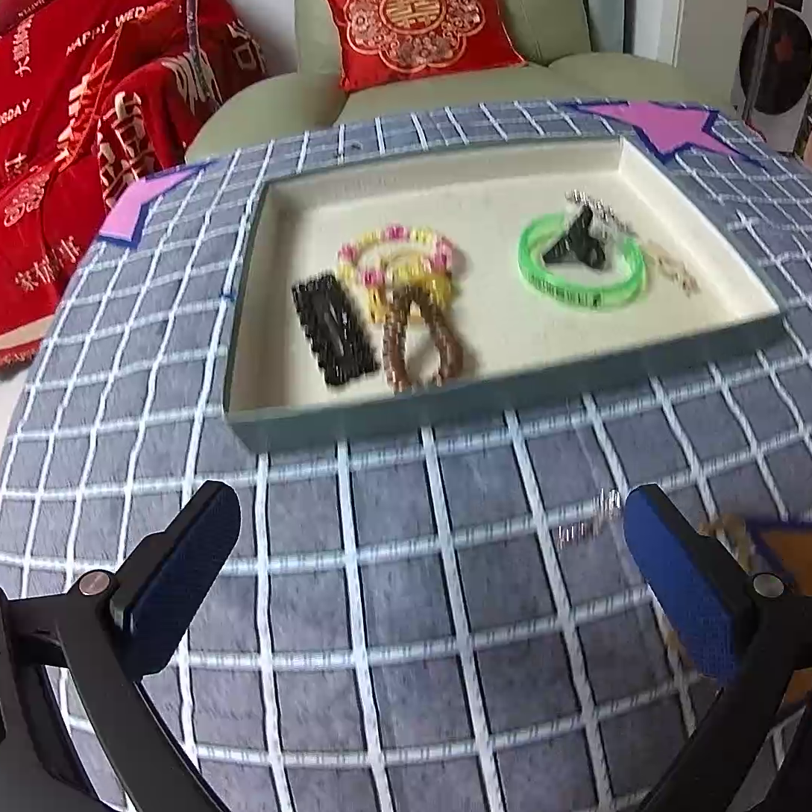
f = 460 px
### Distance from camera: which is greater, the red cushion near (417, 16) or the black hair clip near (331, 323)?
red cushion

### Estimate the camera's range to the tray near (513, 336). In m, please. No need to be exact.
0.24

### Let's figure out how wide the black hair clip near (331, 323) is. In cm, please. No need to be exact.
3

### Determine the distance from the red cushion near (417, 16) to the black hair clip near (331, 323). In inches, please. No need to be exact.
36

